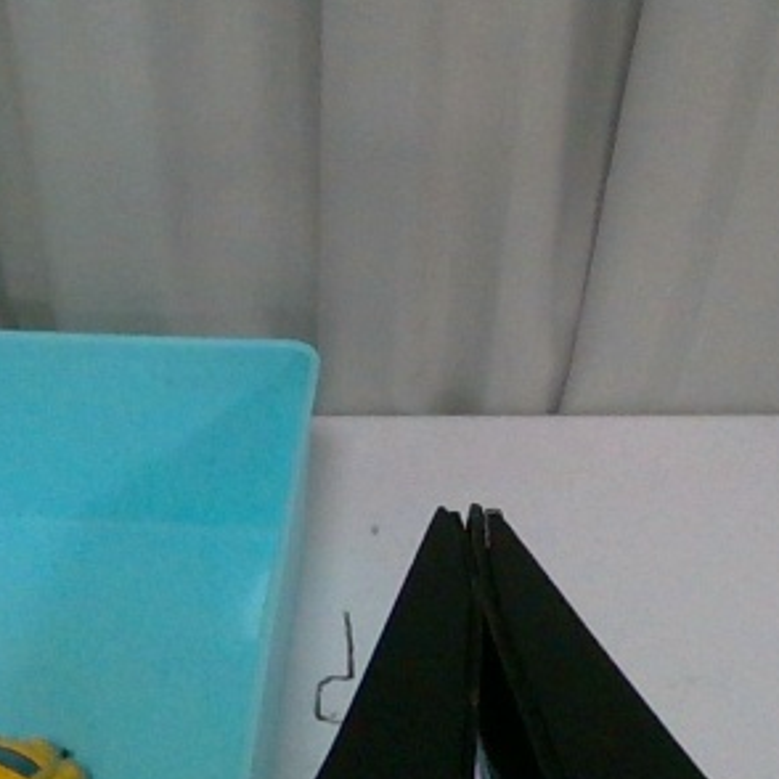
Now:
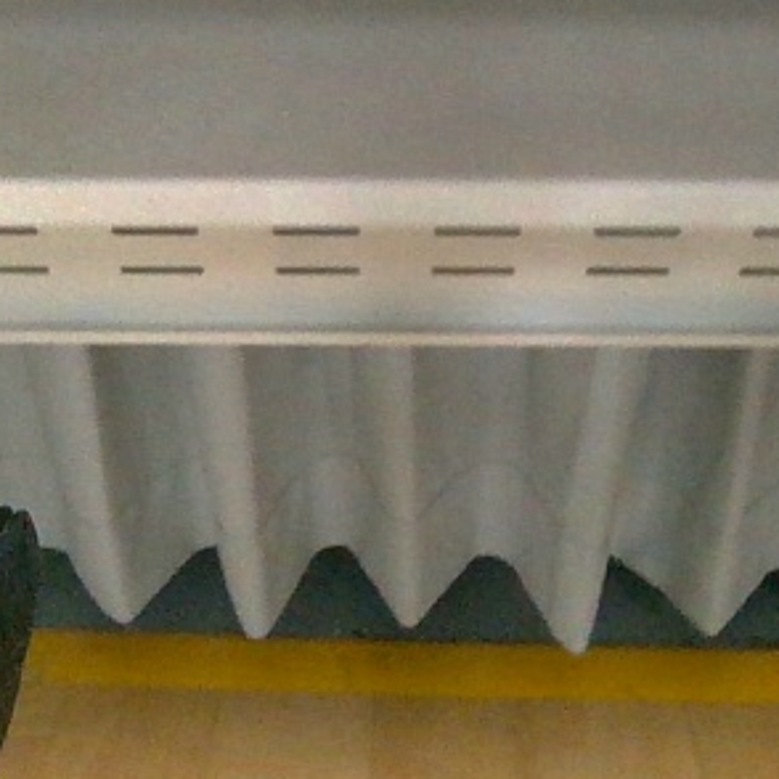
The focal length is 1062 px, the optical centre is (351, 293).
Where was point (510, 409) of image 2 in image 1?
hidden
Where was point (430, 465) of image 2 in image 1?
hidden
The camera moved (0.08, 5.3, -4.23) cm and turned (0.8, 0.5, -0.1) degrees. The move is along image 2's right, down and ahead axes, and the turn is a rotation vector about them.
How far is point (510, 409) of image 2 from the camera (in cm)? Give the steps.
In image 1: hidden, so can't triangulate
Estimated depth ~ 74.6 cm
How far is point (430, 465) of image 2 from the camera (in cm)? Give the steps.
In image 1: hidden, so can't triangulate
Estimated depth ~ 76.5 cm
